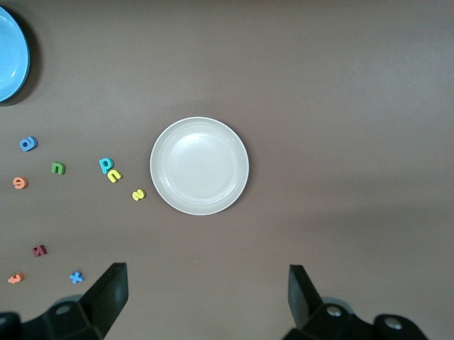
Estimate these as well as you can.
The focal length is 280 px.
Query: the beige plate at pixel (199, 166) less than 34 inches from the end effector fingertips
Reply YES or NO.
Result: YES
